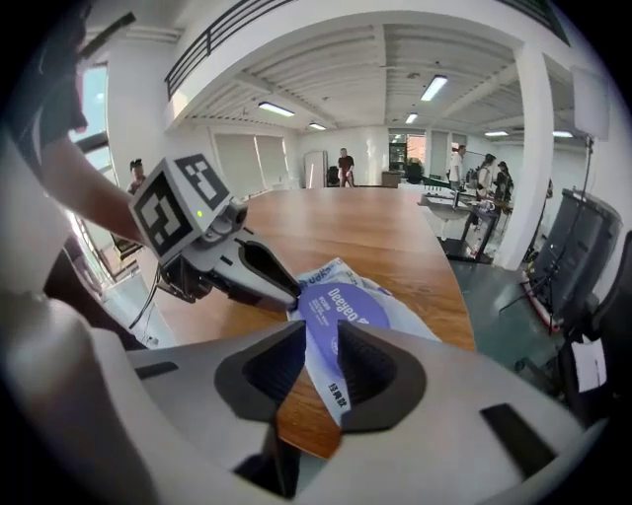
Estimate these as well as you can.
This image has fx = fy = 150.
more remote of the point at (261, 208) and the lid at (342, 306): The point at (261, 208)
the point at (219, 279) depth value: 133 mm
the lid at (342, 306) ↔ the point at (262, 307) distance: 87 mm
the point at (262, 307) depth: 154 mm
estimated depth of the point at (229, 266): 131 mm
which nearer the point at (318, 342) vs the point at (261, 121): The point at (318, 342)
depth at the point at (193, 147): 2518 mm
